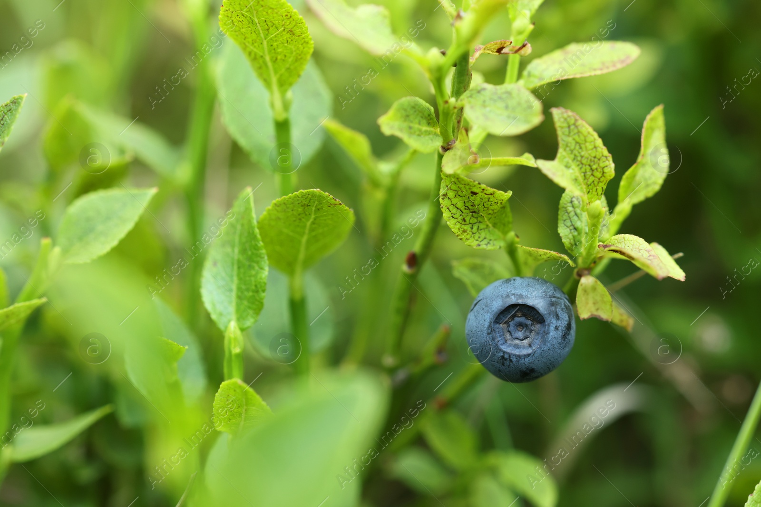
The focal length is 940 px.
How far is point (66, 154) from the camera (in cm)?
10.2
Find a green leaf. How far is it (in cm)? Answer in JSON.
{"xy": [236, 269], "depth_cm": 7.9}
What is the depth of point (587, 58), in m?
0.079
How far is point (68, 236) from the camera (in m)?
0.085
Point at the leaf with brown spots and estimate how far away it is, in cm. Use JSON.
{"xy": [578, 157], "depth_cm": 7.5}
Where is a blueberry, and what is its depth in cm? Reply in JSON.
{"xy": [521, 328], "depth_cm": 7.6}
